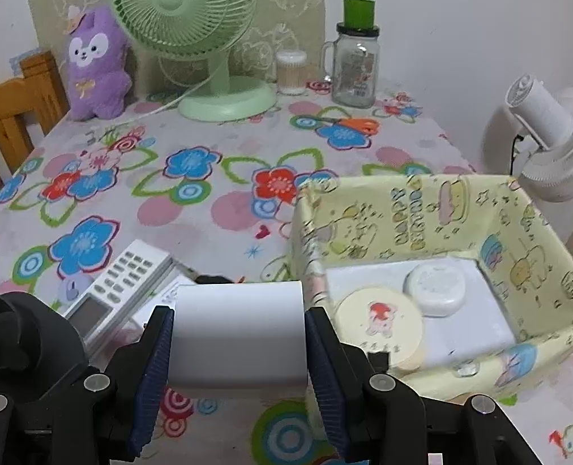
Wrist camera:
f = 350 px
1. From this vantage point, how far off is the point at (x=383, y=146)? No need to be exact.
about 19 in
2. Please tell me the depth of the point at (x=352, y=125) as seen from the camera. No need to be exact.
about 20 in
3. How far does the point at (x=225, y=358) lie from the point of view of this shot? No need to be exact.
about 4 in
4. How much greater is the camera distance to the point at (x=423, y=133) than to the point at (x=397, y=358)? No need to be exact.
about 11 in
